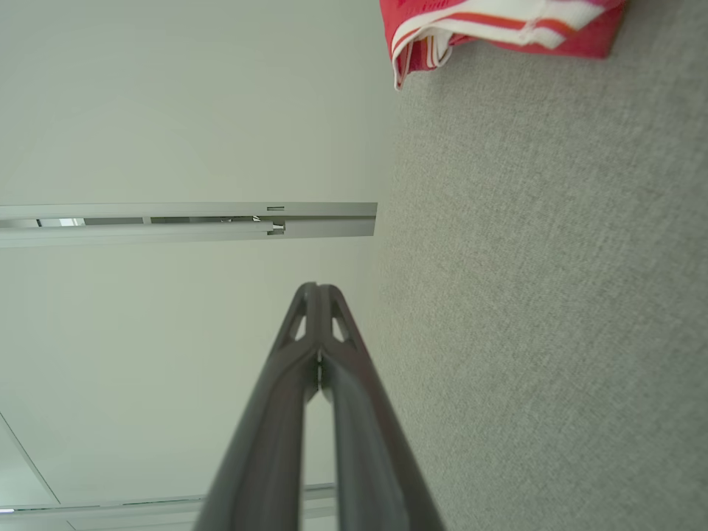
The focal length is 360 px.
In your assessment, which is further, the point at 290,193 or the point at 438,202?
the point at 290,193

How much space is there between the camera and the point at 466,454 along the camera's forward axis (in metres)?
0.238

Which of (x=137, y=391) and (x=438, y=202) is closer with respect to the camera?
(x=438, y=202)

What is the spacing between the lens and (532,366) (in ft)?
0.598

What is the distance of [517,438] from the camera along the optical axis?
0.635 feet

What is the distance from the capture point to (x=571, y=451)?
0.163 meters

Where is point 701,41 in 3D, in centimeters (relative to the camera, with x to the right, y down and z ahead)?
(10.0, -6.5, 11.1)

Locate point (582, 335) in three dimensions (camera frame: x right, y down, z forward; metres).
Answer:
(0.091, 0.028, 0.156)

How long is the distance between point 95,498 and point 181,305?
0.736 m

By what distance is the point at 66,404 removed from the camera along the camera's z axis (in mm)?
768

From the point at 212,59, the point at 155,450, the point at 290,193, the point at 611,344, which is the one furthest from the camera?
the point at 155,450

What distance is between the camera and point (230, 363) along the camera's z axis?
827 millimetres

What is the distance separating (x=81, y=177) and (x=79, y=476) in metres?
0.848

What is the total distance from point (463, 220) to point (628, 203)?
0.327ft

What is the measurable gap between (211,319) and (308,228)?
291 millimetres

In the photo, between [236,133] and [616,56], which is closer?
[616,56]

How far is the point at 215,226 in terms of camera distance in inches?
26.24

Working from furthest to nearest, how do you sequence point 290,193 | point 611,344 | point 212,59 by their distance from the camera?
point 290,193 > point 212,59 > point 611,344

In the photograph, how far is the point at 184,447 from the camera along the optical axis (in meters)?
0.920

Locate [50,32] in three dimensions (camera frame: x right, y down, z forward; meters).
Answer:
(-0.442, -0.343, 0.467)

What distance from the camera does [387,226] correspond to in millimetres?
376

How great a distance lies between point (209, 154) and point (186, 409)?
2.054ft

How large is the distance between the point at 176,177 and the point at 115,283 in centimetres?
25.3
